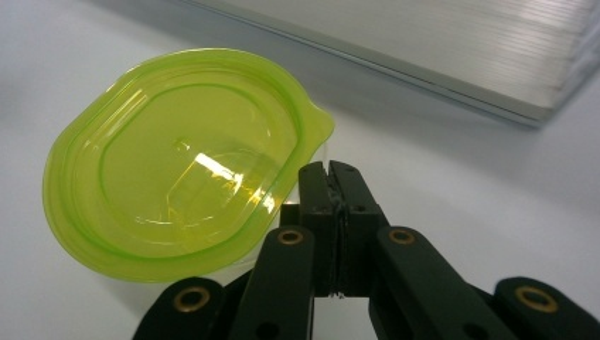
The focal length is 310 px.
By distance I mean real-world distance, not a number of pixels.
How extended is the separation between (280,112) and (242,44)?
95mm

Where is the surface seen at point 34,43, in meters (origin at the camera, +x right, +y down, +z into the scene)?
(-0.239, -0.114, 0.276)

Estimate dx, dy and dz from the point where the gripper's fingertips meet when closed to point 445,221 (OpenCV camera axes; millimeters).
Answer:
(65, 20, 43)

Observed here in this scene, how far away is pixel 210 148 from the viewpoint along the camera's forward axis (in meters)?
0.178

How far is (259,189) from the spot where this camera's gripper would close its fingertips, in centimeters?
6.2

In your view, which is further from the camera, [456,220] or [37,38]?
[37,38]

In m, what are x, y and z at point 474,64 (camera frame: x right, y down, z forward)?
(0.105, -0.063, 0.183)

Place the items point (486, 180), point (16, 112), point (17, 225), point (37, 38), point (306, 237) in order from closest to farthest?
point (306, 237), point (486, 180), point (17, 225), point (16, 112), point (37, 38)

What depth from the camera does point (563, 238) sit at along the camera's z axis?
14.5 centimetres

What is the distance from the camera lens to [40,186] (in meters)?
0.198

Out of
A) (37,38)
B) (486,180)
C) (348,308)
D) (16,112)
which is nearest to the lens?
(348,308)

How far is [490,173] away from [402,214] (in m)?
0.054

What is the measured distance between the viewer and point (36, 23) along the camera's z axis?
0.953 ft

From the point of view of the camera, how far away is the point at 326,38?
212 mm

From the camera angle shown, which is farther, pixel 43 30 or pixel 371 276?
pixel 43 30

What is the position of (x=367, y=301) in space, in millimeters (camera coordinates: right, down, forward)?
(31, 61, 143)

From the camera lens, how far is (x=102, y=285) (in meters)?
0.162

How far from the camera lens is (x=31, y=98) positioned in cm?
24.0

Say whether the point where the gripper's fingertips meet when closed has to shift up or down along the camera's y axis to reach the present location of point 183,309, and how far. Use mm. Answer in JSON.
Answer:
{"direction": "down", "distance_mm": 18}

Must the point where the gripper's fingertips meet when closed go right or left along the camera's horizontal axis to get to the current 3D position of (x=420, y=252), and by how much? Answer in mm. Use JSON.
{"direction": "right", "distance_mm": 18}

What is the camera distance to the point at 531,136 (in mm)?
172

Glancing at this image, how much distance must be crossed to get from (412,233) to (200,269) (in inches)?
3.95

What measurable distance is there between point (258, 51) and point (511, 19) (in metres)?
0.172

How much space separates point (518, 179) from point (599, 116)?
6.5 cm

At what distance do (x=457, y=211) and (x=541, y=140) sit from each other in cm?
6.7

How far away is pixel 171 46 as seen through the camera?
250 mm

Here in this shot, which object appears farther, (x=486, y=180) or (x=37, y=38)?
(x=37, y=38)
